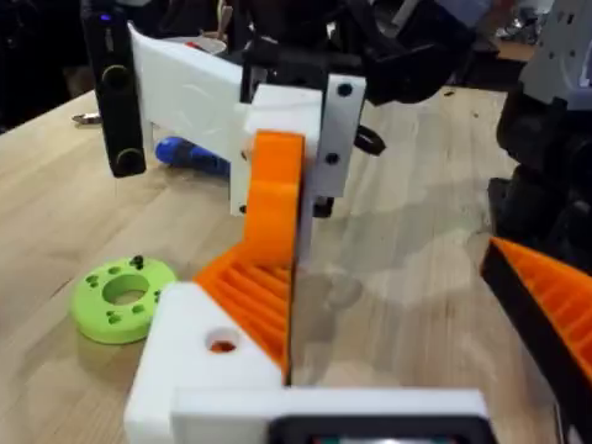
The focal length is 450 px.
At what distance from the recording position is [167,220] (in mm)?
494

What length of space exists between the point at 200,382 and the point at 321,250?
0.348 metres

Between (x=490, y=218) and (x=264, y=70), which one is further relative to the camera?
(x=490, y=218)

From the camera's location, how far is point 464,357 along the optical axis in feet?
1.173

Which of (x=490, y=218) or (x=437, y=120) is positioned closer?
(x=490, y=218)

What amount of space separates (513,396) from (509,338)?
0.058 meters

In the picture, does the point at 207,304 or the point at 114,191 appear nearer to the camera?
the point at 207,304

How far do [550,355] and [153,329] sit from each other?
13.3 centimetres

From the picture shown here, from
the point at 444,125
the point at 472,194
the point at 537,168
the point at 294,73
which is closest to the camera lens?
the point at 294,73

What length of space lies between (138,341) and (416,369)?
218 mm

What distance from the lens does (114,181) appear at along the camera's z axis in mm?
560

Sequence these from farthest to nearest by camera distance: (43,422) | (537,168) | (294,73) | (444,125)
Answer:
(444,125)
(537,168)
(43,422)
(294,73)

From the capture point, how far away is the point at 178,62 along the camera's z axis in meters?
0.267

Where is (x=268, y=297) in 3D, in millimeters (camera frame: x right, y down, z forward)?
(-10, 26, 155)

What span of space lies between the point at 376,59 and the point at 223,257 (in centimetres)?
22.1

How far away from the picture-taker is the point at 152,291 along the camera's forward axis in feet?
1.217

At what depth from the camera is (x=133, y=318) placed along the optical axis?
13.64 inches

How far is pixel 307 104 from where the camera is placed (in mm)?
203

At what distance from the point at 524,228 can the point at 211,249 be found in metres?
0.316

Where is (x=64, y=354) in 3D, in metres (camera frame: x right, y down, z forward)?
(-0.179, 0.103, 0.340)

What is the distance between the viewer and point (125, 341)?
34.4 centimetres

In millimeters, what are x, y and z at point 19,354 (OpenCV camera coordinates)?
(-214, 103, 338)

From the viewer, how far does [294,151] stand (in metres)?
0.169
